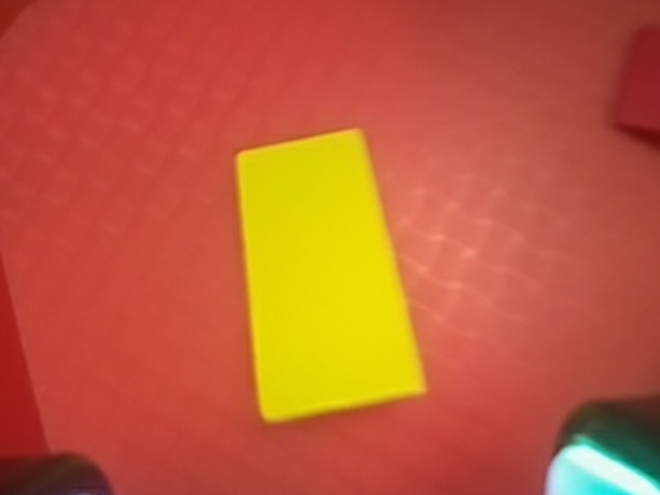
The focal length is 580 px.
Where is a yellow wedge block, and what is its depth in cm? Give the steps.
Pixel: (322, 275)
Endpoints: (247, 290), (396, 260)
Span in the image = √((396 - 247)² + (290 - 260)²) = 152 px
Physical span ≈ 3.0 cm
Depth = focal length · physical span / span in the image = 580 · 3.0 / 152 = 11.4 cm
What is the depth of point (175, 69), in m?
0.140
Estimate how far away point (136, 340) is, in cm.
13.1
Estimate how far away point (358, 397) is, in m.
0.103
